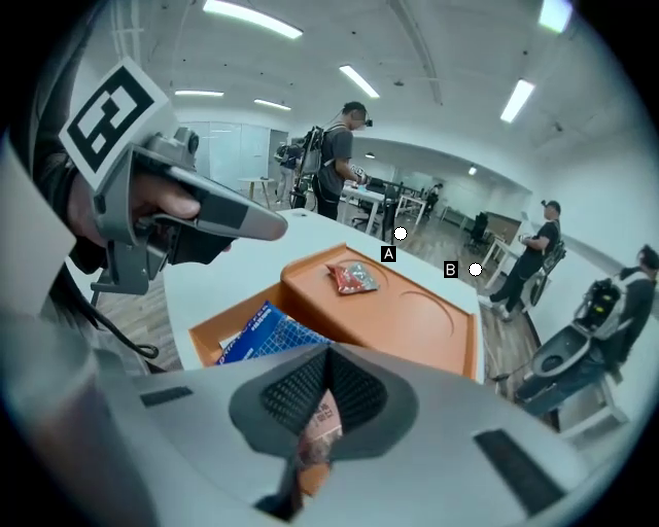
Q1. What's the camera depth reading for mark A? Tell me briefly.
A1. 10.6 ft or so.

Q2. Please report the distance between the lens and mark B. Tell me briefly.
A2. It's 8.2 ft away.

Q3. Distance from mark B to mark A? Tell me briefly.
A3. I get 5.8 ft.

